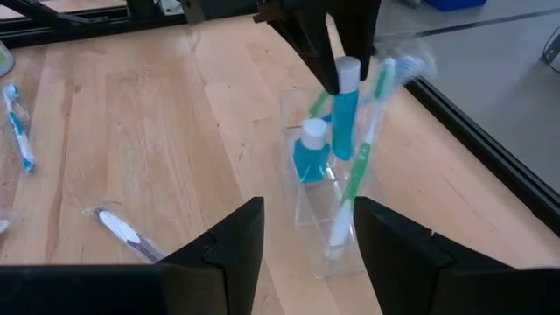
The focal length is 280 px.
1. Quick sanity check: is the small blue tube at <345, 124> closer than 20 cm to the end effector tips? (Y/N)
Y.
